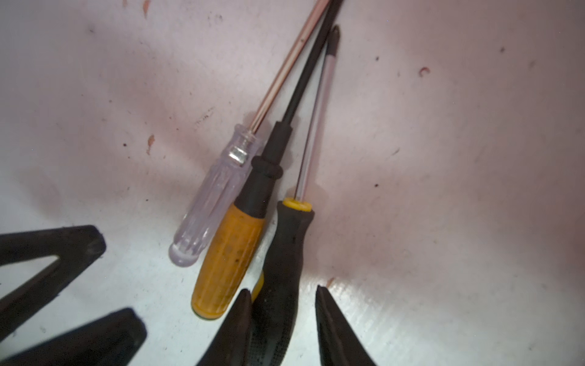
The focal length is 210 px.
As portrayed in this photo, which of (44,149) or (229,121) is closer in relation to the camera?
(229,121)

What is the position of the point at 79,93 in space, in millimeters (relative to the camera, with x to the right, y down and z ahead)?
(-116, -48, 118)

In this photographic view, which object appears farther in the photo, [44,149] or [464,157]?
[44,149]

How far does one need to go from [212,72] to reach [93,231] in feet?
0.298

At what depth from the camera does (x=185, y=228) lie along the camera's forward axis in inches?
4.10

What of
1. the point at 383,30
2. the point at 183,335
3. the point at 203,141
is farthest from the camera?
the point at 183,335

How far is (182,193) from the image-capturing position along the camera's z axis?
0.117m

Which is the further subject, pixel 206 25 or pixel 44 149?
pixel 44 149

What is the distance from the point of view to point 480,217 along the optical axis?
0.094m

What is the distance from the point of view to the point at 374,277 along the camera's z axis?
4.18 inches

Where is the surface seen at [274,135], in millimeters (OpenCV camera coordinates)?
(-3, -20, 95)

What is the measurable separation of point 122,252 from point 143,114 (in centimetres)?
8.2

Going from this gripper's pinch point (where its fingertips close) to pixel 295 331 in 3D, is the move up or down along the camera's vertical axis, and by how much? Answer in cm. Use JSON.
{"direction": "down", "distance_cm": 3.0}

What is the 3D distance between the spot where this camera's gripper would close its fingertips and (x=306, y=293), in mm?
26

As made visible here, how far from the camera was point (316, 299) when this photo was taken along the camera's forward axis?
0.299 ft

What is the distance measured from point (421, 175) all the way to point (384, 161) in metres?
0.018

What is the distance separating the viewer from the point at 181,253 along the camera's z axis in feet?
0.342

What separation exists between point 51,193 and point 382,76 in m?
0.205

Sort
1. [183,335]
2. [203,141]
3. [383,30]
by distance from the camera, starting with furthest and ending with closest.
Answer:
[183,335] > [203,141] > [383,30]

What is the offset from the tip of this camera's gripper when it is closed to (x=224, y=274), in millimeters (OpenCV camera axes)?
(-25, -10, 1)

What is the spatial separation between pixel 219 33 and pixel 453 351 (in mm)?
192

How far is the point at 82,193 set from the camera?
0.420 ft

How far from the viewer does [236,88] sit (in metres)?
0.103

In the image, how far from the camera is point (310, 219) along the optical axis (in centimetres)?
10.0

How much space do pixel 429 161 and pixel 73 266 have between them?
16.8 cm

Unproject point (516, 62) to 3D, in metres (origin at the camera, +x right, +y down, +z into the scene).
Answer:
(0.096, -0.046, 0.083)

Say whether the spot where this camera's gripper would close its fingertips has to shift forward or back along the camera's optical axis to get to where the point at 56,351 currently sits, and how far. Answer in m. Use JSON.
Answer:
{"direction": "back", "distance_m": 0.045}
